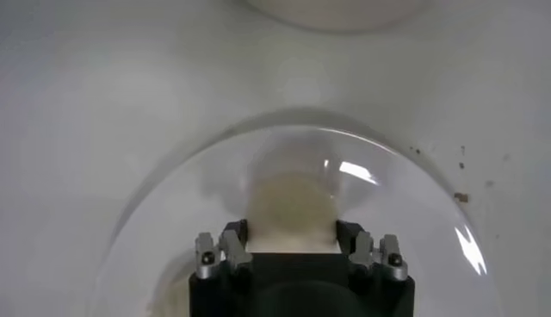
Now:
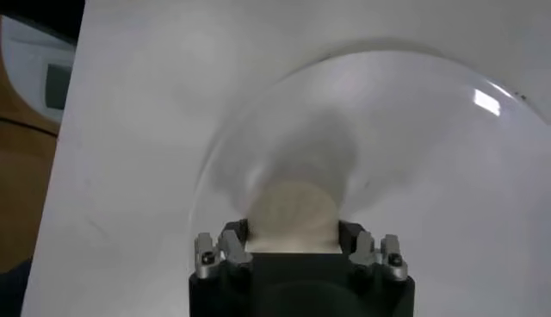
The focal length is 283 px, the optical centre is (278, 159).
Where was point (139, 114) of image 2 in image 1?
[30, 209]
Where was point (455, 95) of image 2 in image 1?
[354, 158]
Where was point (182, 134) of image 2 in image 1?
[82, 225]
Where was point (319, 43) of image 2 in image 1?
[222, 117]
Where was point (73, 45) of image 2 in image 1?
out of view
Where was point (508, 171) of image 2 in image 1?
[413, 224]
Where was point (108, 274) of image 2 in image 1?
out of view
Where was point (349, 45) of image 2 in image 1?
[252, 116]
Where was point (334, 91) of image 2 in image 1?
[237, 167]
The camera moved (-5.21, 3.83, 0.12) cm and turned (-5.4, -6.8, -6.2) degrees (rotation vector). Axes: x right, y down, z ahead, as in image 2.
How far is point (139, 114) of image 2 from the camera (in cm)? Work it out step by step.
Match in image 1: (30, 209)
Lens distortion: small
Corrected for the turn = (30, 209) rotated by (5.4, 6.8, 6.2) degrees = (83, 156)
Disparity in x = 83 - 139 = -56 px
Pixels from centre = 83 - 278 = -195 px
Depth = (focal length × move right - pixels from centre × move ahead) / disparity = (283 × (-5.21) - (-195) × 0.12) / (-56) = (-1474.43 - (-23.4)) / (-56) = -1451.03 / (-56) = 25.9 cm
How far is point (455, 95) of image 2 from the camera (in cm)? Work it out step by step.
Match in image 1: (354, 158)
Lens distortion: small
Corrected for the turn = (354, 158) rotated by (5.4, 6.8, 6.2) degrees = (393, 141)
Disparity in x = 393 - 455 = -62 px
Pixels from centre = 393 - 278 = 115 px
Depth = (focal length × move right - pixels from centre × move ahead) / disparity = (283 × (-5.21) - 115 × 0.12) / (-62) = (-1474.43 - 13.8) / (-62) = -1488.23 / (-62) = 24.0 cm
